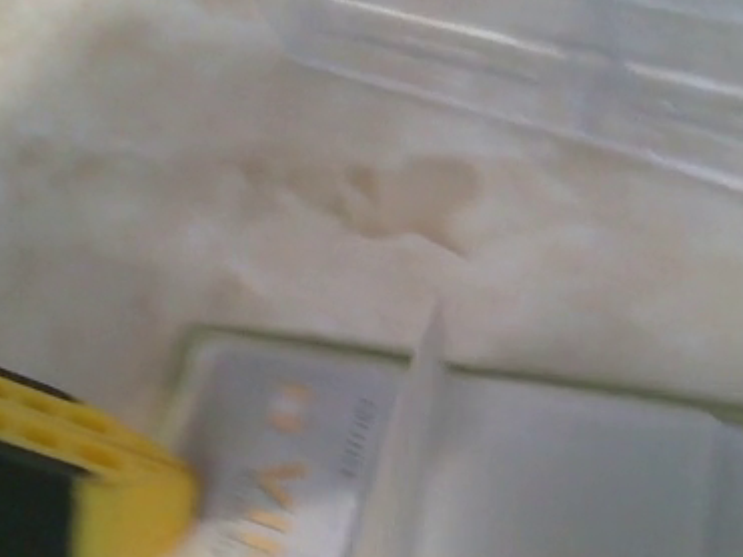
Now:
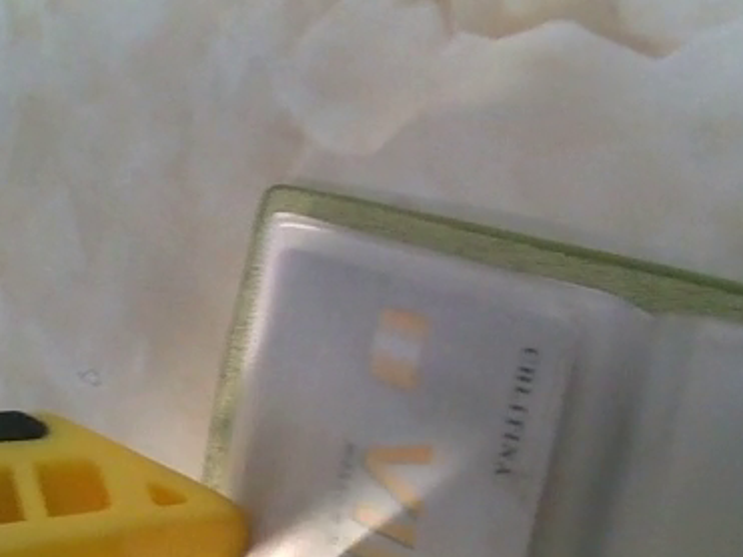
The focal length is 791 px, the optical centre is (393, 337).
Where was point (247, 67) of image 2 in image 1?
[207, 242]
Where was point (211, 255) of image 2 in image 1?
[164, 361]
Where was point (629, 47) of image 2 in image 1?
[449, 249]
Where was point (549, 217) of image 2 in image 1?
[400, 339]
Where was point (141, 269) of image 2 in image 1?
[103, 370]
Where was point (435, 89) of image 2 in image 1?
[335, 264]
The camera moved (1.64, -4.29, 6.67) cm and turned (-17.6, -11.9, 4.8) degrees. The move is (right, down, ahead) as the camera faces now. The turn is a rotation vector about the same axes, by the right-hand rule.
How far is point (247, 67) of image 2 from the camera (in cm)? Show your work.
In image 1: (207, 242)
Lens distortion: small
Corrected for the turn = (207, 242) rotated by (17.6, 11.9, -4.8) degrees = (349, -6)
Parallax in x = 349 - 247 = 102 px
Pixels from centre = 349 - 393 = -44 px
Depth = (focal length × move right - pixels from centre × move ahead) / parallax = (791 × 1.64 - (-44) × 6.67) / 102 = (1297.24 - (-293.48)) / 102 = 1590.72 / 102 = 15.6 cm
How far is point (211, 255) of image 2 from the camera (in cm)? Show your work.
In image 1: (164, 361)
Lens distortion: small
Corrected for the turn = (164, 361) rotated by (17.6, 11.9, -4.8) degrees = (323, 128)
Parallax in y = 128 - 255 = -127 px
Pixels from centre = 128 - 337 = -209 px
Depth = (focal length × move down - pixels from centre × move ahead) / parallax = (791 × (-4.29) - (-209) × 6.67) / (-127) = (-3393.39 - (-1394.03)) / (-127) = -1999.36 / (-127) = 15.7 cm
